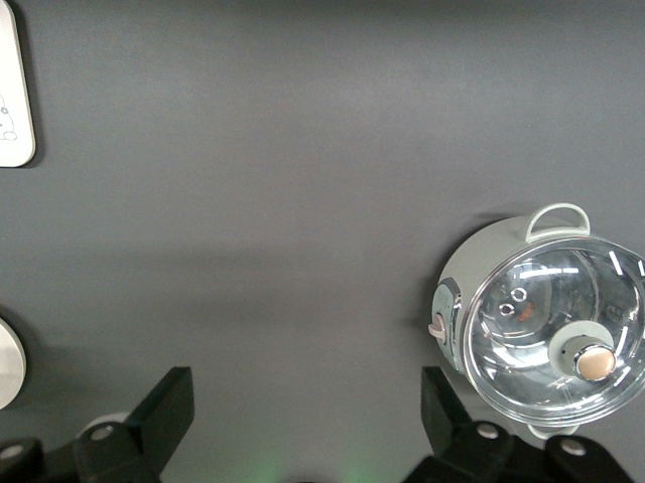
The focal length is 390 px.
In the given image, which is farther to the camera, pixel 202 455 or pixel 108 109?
pixel 202 455

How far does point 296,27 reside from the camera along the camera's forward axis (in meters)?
0.502

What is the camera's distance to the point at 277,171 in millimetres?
546

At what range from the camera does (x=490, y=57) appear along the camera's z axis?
1.663 ft

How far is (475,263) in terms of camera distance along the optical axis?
0.482 m

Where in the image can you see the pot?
(554, 322)

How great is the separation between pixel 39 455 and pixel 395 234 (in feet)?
1.641

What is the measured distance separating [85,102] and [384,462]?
0.725 meters

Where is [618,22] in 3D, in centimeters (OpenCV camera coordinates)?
(37.4, -28.2, 49.5)

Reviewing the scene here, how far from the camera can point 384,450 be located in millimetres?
655

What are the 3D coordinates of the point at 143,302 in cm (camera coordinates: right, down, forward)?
(-27.9, 9.1, 59.6)

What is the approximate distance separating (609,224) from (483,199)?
190 mm

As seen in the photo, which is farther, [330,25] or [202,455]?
[202,455]

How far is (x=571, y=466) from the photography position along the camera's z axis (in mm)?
89

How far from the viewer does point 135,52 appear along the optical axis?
51.2cm

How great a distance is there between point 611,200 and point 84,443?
0.659 meters

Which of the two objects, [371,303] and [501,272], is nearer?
[501,272]

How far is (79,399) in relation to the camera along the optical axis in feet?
2.095
